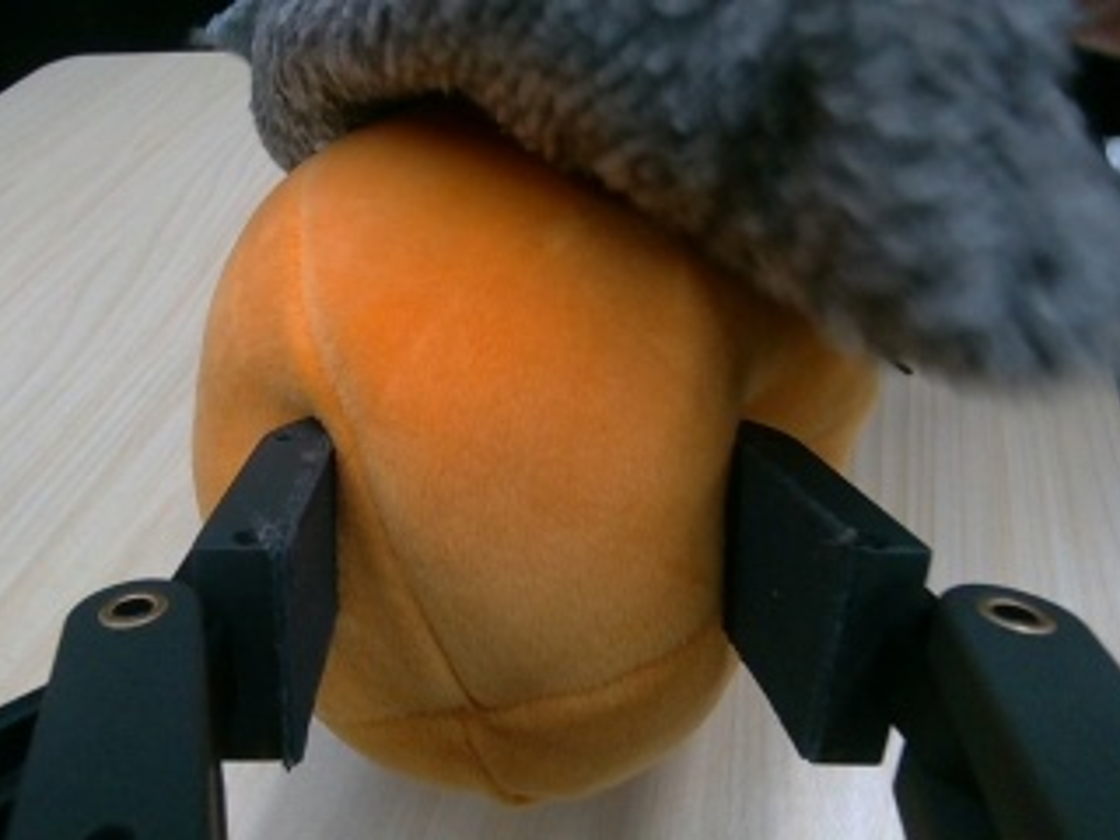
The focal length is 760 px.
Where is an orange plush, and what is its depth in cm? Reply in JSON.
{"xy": [523, 358], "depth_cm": 8.3}
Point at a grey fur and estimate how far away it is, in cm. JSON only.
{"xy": [845, 134], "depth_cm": 8.1}
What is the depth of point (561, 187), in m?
0.091
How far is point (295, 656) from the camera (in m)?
0.075
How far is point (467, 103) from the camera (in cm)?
10.2
